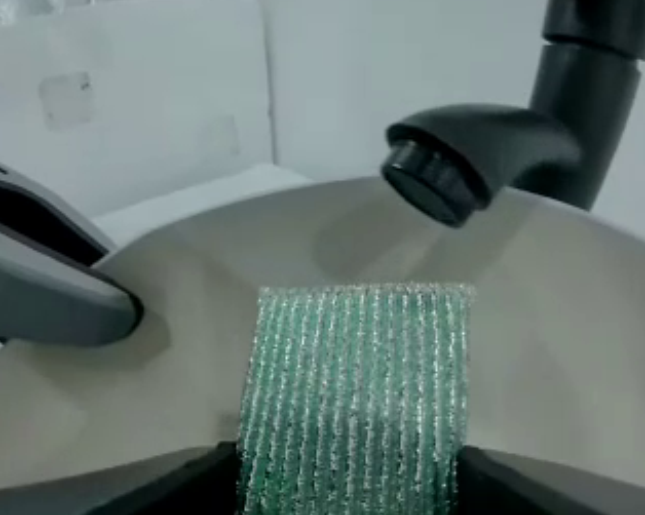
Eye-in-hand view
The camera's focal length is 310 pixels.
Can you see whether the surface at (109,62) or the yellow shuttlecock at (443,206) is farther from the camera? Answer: Not in this picture
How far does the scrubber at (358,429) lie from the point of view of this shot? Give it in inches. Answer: 3.1
